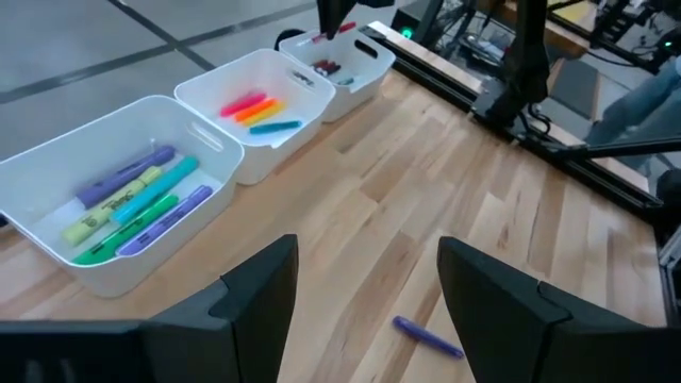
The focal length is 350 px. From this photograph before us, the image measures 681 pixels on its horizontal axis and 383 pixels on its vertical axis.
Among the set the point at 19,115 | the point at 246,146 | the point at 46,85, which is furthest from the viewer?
the point at 46,85

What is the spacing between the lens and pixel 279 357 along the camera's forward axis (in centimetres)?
8.9

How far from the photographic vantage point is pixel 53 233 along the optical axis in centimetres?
33.4

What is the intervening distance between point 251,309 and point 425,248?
43.1 cm

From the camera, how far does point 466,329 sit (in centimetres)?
8.8

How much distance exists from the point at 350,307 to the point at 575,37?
5.145 feet

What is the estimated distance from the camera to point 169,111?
405 millimetres

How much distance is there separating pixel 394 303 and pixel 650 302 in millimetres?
437

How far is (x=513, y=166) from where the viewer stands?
0.660 m

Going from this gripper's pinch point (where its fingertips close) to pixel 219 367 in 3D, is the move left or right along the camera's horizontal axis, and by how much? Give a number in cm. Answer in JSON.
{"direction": "left", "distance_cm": 2.9}

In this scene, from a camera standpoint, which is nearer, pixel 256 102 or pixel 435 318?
pixel 435 318

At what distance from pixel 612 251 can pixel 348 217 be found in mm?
472

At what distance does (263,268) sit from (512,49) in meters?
0.703

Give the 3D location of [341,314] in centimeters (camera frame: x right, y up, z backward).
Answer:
(-0.2, -13.2, -38.0)

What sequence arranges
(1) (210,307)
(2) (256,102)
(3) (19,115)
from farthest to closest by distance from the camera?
(3) (19,115)
(2) (256,102)
(1) (210,307)

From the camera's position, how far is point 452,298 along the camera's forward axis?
95 millimetres

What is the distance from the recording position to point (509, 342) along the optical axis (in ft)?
0.233

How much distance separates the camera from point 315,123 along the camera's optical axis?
516 millimetres

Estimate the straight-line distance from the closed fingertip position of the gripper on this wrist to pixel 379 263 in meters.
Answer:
0.335

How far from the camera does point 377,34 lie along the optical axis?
0.821 metres

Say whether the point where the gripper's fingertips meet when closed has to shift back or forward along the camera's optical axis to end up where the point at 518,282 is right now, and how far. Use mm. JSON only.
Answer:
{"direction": "back", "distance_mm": 34}

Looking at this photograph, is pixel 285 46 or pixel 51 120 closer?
pixel 285 46

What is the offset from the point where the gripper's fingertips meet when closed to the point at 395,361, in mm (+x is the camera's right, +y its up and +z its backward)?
(46, -157, -254)

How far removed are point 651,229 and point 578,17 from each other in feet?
3.913

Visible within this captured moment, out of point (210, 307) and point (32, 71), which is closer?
point (210, 307)

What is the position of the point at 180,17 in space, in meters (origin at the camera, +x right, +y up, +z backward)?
(-1.042, 1.136, -2.192)

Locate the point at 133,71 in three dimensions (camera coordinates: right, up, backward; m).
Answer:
(-1.076, 0.631, -1.757)
